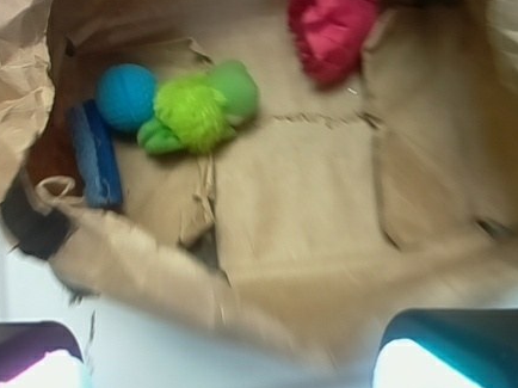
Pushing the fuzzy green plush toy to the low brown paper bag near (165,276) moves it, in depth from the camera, closer
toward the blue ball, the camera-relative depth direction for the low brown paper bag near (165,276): farther
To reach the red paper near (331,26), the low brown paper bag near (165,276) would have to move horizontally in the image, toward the right.
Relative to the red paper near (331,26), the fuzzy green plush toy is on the left in the image.
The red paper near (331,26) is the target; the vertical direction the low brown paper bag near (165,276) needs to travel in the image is up.
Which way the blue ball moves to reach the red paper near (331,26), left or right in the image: right.
